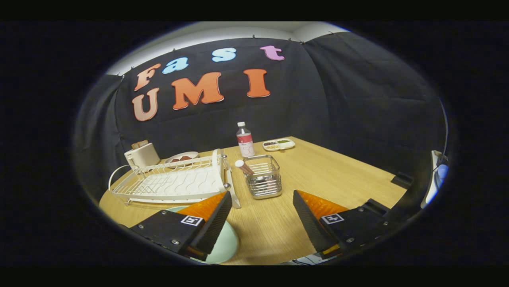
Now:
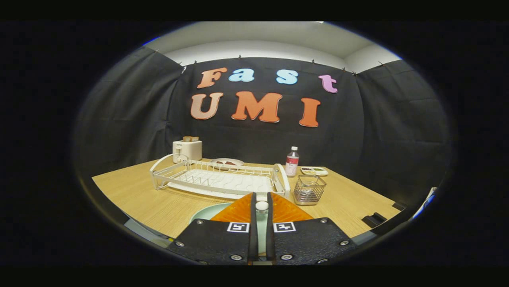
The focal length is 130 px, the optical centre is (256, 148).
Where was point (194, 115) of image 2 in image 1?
[139, 118]
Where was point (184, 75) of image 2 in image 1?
[123, 83]
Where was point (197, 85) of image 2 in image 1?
[134, 88]
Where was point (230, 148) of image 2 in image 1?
[181, 142]
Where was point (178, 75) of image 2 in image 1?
[117, 85]
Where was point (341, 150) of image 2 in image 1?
[305, 115]
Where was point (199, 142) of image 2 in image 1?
[149, 145]
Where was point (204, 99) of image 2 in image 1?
[143, 99]
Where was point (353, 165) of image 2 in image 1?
[324, 128]
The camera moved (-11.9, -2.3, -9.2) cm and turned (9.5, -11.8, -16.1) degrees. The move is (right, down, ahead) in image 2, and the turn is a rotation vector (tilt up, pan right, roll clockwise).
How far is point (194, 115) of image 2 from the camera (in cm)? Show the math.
Match in image 1: (139, 118)
Lens distortion: too large to triangulate
Depth by eye ≈ 93.0 cm
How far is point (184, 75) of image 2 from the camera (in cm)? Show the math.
Match in image 1: (123, 83)
Lens distortion: too large to triangulate
Depth by eye ≈ 90.4 cm
